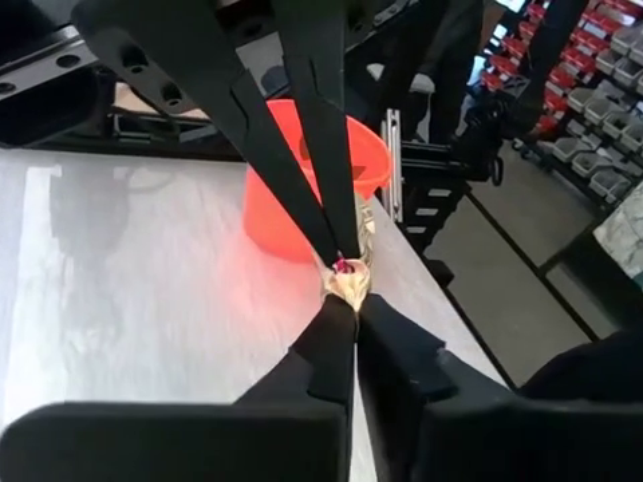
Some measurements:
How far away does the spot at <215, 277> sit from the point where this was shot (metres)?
0.408 m
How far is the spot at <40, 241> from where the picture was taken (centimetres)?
37.1 cm
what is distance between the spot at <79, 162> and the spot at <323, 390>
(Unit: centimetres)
49.3 cm
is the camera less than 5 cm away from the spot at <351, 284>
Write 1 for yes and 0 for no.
0
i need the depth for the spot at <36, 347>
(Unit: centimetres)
30.4 cm
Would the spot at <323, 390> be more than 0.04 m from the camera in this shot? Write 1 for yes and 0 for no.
1
